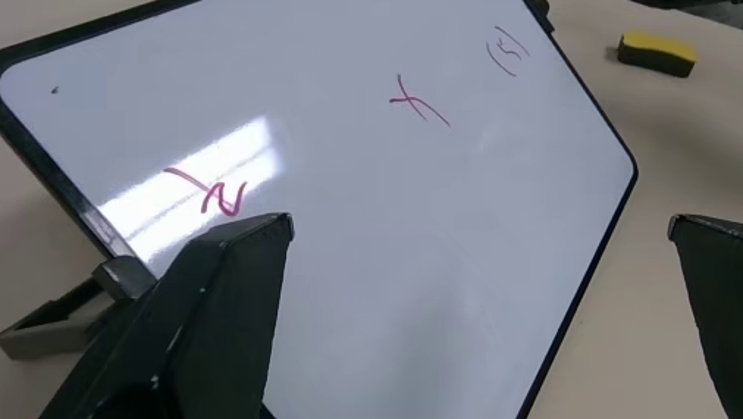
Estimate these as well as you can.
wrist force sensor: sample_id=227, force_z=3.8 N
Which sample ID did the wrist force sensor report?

Sample ID 227

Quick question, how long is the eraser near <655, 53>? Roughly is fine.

7 cm end to end.

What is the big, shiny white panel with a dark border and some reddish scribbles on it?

It is a whiteboard with marker writing on it.

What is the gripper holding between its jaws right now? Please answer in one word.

Nothing

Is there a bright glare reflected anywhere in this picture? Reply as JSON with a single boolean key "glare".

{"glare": true}

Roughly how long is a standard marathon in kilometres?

About 42 kilometres

